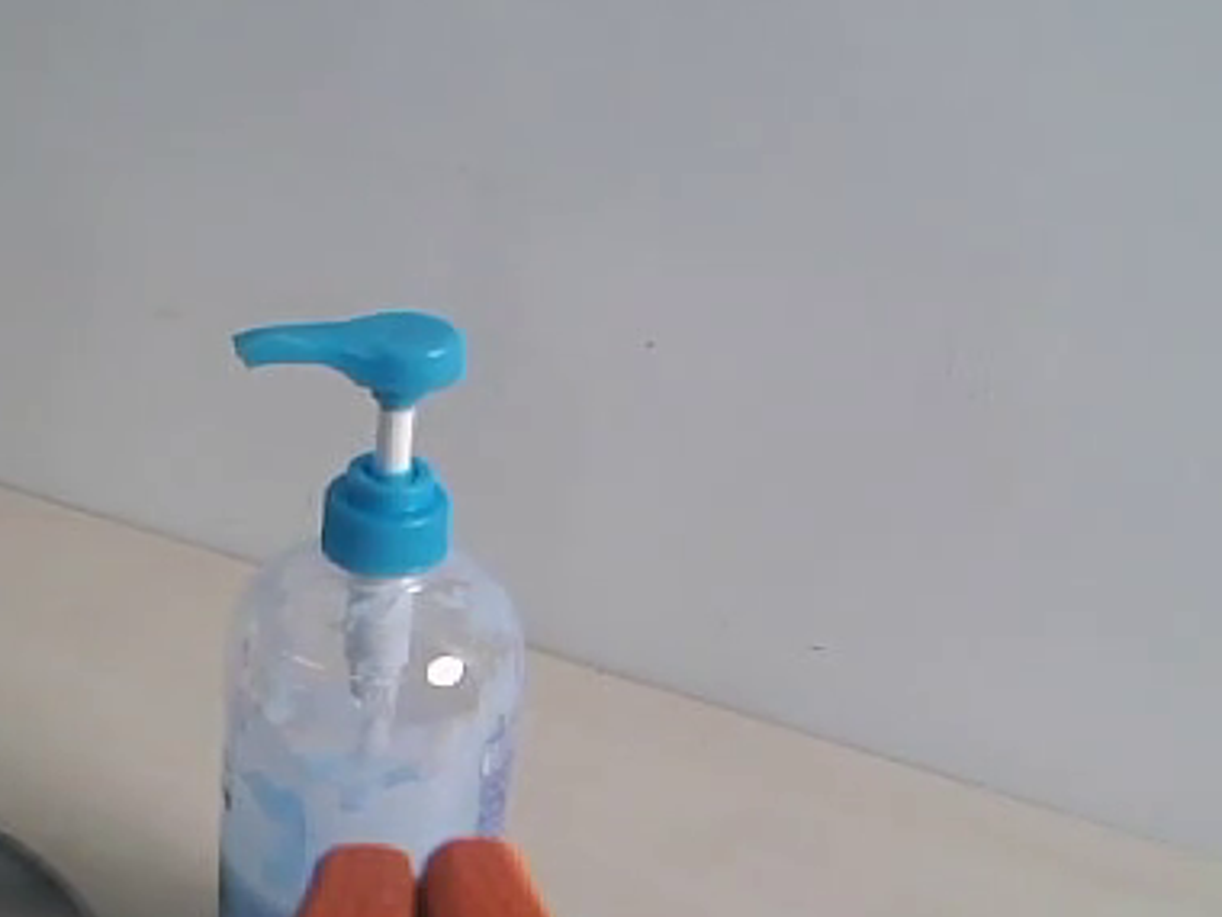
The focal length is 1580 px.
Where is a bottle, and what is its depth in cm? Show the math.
Position in the image: (377, 641)
Endpoints: (230, 643), (522, 652)
Size in the image = sqrt((522 - 230)^2 + (652 - 643)^2) = 292 px
Physical size: about 8.4 cm
Distance = focal length * physical size / size in the image = 1580 * 8.4 / 292 = 45.5 cm
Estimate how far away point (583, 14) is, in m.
0.620
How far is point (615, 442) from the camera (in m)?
0.700
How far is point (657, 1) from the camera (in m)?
0.605
